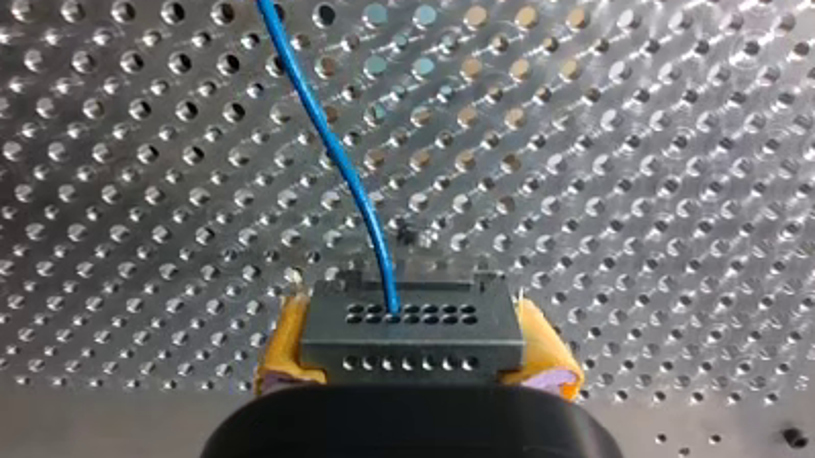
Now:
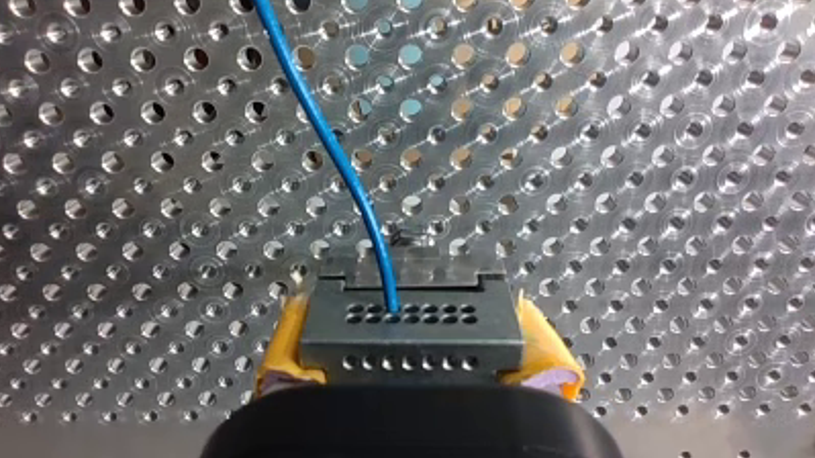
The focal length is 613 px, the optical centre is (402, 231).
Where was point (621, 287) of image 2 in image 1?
[607, 282]
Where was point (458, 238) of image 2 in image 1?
[459, 233]
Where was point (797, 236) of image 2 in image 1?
[771, 241]
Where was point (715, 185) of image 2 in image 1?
[698, 193]
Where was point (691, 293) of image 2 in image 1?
[671, 290]
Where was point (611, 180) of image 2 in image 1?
[602, 186]
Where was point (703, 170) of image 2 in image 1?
[687, 180]
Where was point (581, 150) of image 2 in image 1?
[575, 158]
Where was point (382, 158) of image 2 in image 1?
[394, 159]
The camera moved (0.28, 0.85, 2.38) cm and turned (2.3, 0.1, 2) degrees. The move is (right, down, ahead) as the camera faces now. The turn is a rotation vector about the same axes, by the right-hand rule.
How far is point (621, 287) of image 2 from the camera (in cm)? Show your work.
Same point in image 1: (607, 282)
Lens distortion: small
With the camera's turn undone = (607, 282) rotated by (-2.3, -0.1, -2) degrees = (609, 300)
Shift in y = 300 − 287 = 13 px
Pixels from centre = 300 − 231 = 69 px
Depth = (focal length × move down − pixels from centre × move ahead) / shift = (613 × 0.85 − 69 × 2.38) / 13 = (521.05 − 164.22) / 13 = 356.83 / 13 = 27.4 cm
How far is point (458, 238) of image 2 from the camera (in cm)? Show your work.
Same point in image 1: (459, 233)
Lens distortion: small
With the camera's turn undone = (459, 233) rotated by (-2.3, -0.1, -2) degrees = (458, 256)
Shift in y = 256 − 238 = 18 px
Pixels from centre = 256 − 231 = 25 px
Depth = (focal length × move down − pixels from centre × move ahead) / shift = (613 × 0.85 − 25 × 2.38) / 18 = (521.05 − 59.5) / 18 = 461.55 / 18 = 25.6 cm
